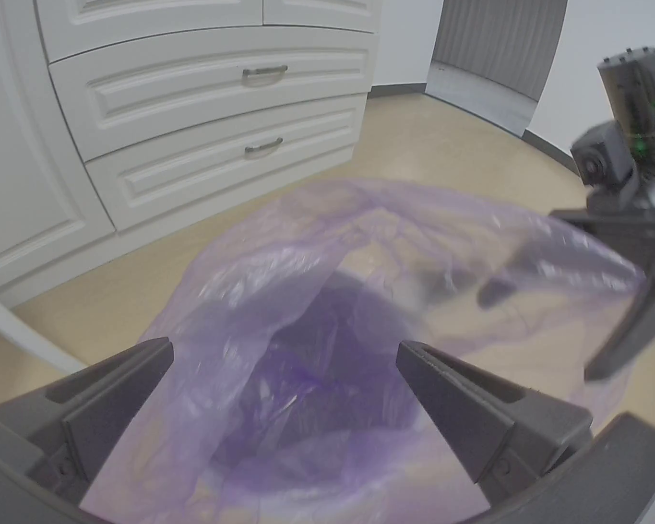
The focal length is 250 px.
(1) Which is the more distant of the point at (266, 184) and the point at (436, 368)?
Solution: point at (266, 184)
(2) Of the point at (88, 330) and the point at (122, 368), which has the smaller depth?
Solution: point at (122, 368)
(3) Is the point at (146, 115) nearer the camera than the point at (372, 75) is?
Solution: yep
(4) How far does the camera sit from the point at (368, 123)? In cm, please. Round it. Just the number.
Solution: 118
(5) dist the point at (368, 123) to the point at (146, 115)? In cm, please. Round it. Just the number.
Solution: 112
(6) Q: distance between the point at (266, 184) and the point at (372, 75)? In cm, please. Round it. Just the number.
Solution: 48
